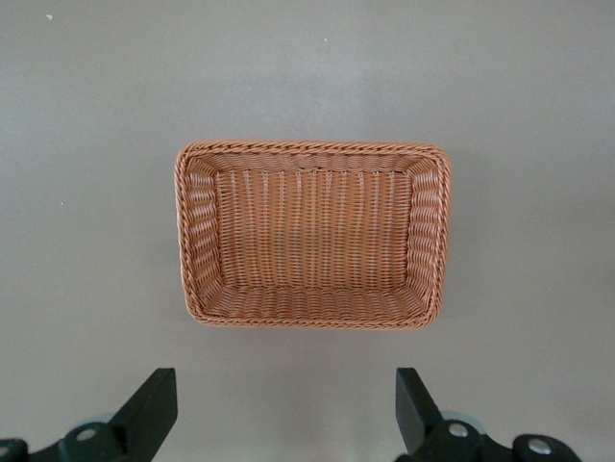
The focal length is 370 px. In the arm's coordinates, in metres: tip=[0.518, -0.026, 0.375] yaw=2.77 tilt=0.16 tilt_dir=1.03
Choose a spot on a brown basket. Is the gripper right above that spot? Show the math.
Brown basket: pixel (304, 233)
Spot straight below the gripper: (310, 214)
Gap right in the picture ≈ -0.010 m
Gap up in the picture ≈ -0.027 m
Picture right, in the arm's axes = (cos(yaw), sin(yaw)) = (cos(2.77), sin(2.77)) = (-0.932, 0.363)
Picture up, in the arm's axes = (-sin(yaw), cos(yaw)) = (-0.363, -0.932)
Move = gap right × picture right + gap up × picture up = -0.010 × (-0.932, 0.363) + (-0.027) × (-0.363, -0.932) = (0.019, 0.022) m
Target = tip + move = (0.518, -0.026) + (0.019, 0.022) = (0.537, -0.004) m
Distance to move = √(0.019² + 0.022²) = 0.029 m
Lined up (within 0.02 m)? 0.029 ≥ 0.02, so no
